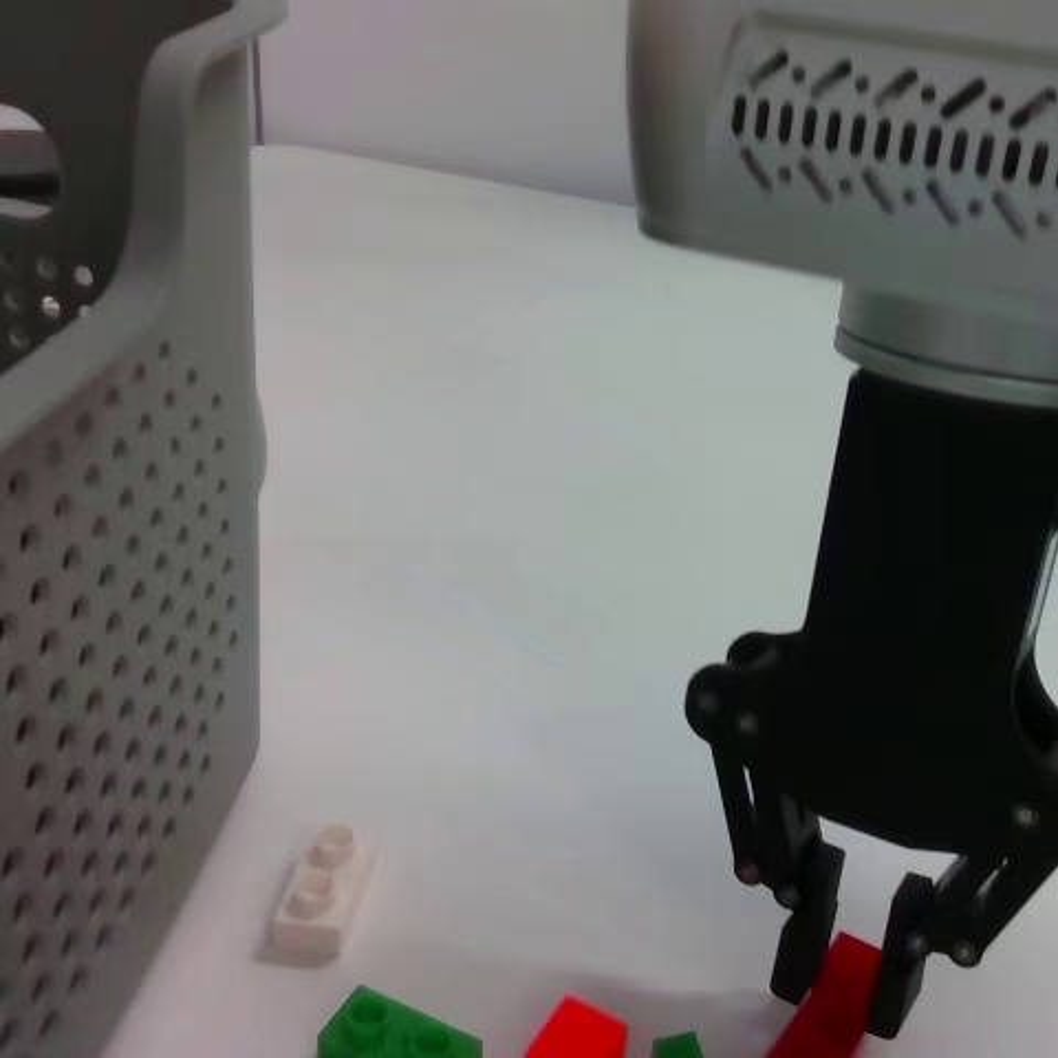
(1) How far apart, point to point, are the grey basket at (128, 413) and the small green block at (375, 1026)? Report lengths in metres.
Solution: 0.137m
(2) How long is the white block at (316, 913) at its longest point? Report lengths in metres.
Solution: 0.032m
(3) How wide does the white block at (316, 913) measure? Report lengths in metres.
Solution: 0.016m
